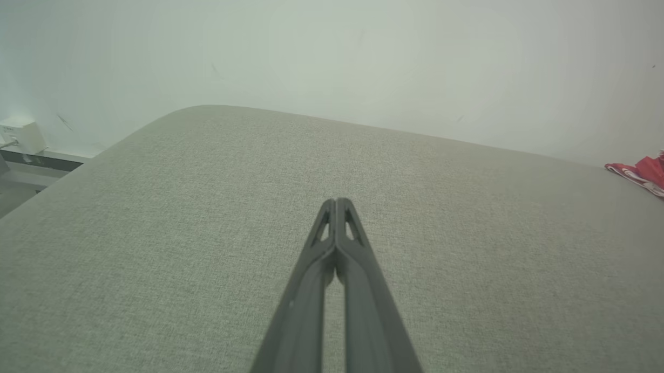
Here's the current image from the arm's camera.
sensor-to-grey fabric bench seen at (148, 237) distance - 215 mm
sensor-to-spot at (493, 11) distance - 526 mm
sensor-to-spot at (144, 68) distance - 629 mm
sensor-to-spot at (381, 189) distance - 298 mm
